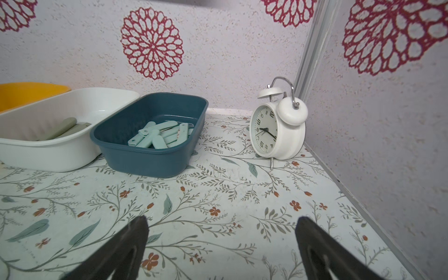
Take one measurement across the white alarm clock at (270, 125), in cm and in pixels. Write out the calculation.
Actual size: about 13.2 cm
Edges: (250, 139), (304, 103)
Size in pixels = sqrt((304 - 250)^2 + (139 - 103)^2) = 65 px
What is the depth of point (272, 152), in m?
0.282
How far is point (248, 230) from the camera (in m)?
0.210
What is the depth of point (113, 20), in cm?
41.5
